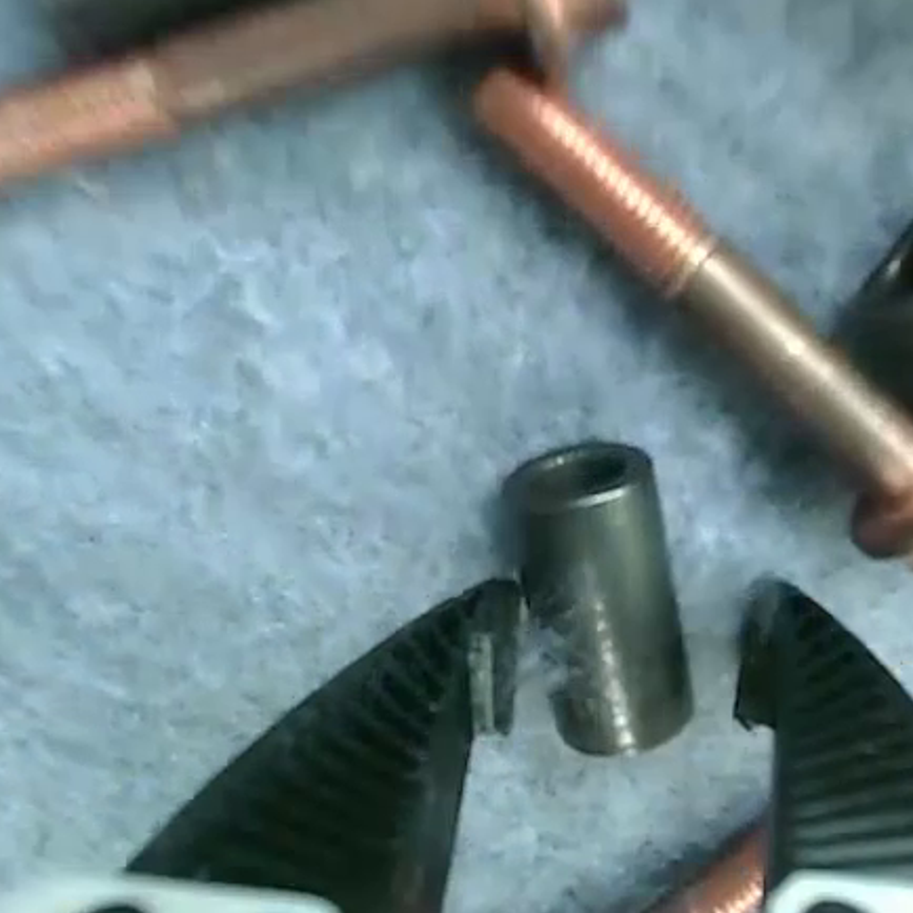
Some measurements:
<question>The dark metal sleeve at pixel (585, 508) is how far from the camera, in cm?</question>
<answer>10.3cm</answer>
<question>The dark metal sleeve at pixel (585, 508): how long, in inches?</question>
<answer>1.4in</answer>
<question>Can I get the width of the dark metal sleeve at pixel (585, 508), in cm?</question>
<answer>1.6cm</answer>
